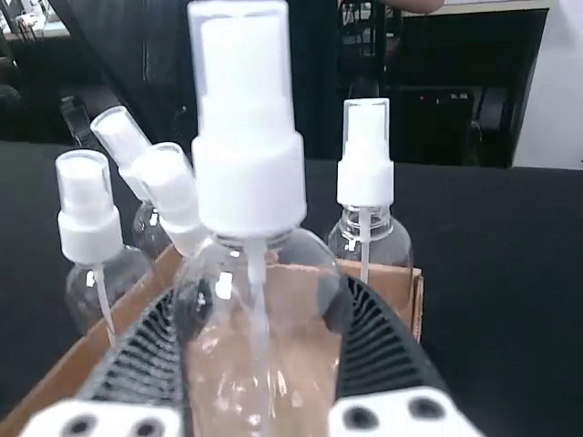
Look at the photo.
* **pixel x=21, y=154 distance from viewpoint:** 50.6 centimeters
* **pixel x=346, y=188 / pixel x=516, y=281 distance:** 17.2 centimeters
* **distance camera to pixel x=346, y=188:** 16.1 centimeters
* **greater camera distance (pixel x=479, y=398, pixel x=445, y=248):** Pixel x=445, y=248
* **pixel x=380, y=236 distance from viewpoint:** 17.0 centimeters
